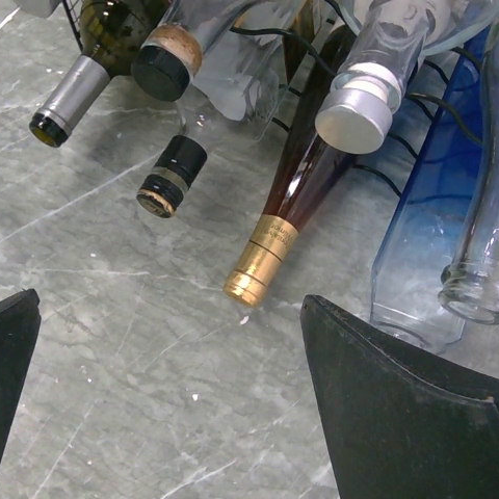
(1) Operator check: the bottle located at x=116, y=21 left or right of TCP?
Solution: left
(2) Distance from the jaw tips to the bottle located at x=116, y=21 along the approach axis? Give it in cm.
Solution: about 27.0 centimetres
